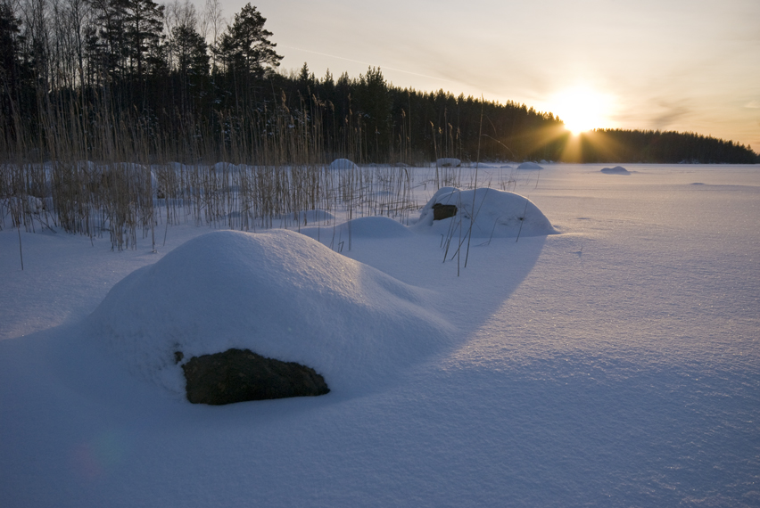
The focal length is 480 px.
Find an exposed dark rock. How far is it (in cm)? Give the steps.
Position in the image: (248, 378)
Opposite edges: (185, 376), (323, 380)
Size in pixels = sqrt((323 - 185)**2 + (380 - 376)**2) = 138 px
Real size ~ 69.0 cm
Depth = focal length * real size / size in pixels = 480 * 69.0 / 138 = 240.0 cm
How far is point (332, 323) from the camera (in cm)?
261.6
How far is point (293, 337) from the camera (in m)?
2.479
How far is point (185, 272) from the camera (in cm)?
270.9
